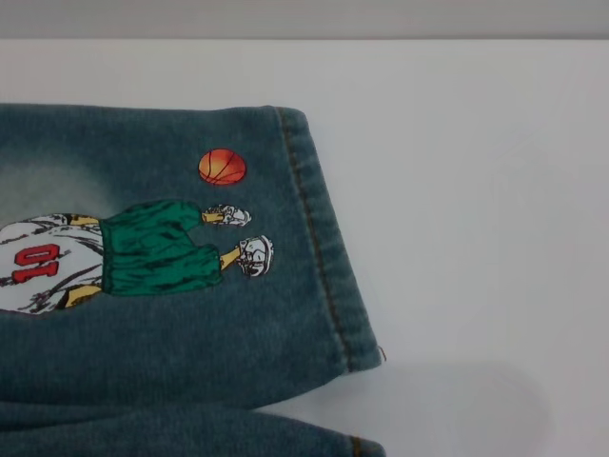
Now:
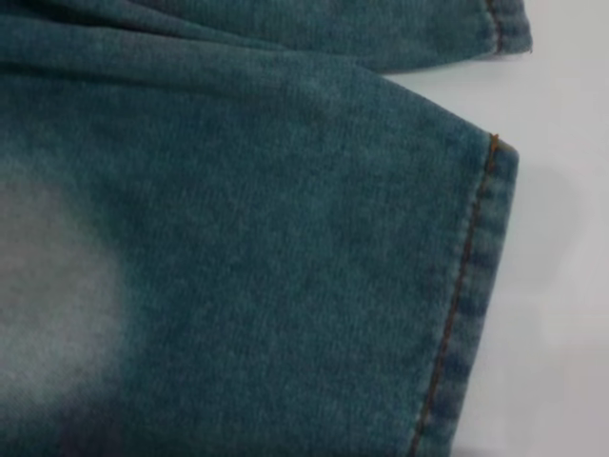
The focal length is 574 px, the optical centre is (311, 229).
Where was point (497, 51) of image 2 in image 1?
[349, 372]
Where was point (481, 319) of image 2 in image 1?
out of view
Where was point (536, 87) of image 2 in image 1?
[394, 398]
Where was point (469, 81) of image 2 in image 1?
[329, 404]
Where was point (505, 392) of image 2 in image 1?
out of view
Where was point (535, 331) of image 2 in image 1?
out of view
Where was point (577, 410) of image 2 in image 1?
out of view
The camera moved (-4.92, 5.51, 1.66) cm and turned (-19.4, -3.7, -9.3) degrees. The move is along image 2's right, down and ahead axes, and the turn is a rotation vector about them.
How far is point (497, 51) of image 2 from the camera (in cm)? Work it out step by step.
In image 1: (349, 372)
Lens distortion: small
With the camera's turn undone = (349, 372) rotated by (19.4, 3.7, 9.3) degrees = (378, 183)
Disparity in y = 183 - 51 = 132 px
Pixels from centre = 183 - 229 = -46 px
Depth = (focal length * move down - pixels from centre * move ahead) / disparity = (574 * 5.51 - (-46) * 1.66) / 132 = (3162.74 - (-76.36)) / 132 = 3239.1 / 132 = 24.5 cm
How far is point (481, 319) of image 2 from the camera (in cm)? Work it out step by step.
In image 1: out of view, so can't triangulate
Depth by eye ~ 22.5 cm
